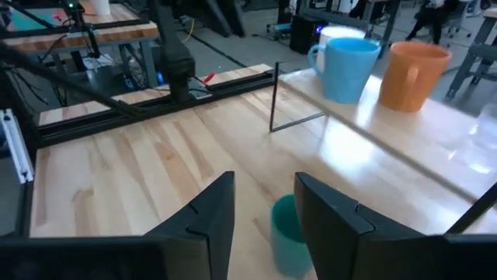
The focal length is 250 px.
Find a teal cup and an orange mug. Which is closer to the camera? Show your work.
Teal cup: pixel (290, 252), depth ≈ 29.3 cm
Orange mug: pixel (420, 59), depth ≈ 37.1 cm
Comparison: 29.3 < 37.1
Closer to the camera: teal cup
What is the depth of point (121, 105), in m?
0.618
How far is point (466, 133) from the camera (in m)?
0.387
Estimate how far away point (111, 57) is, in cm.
285.8
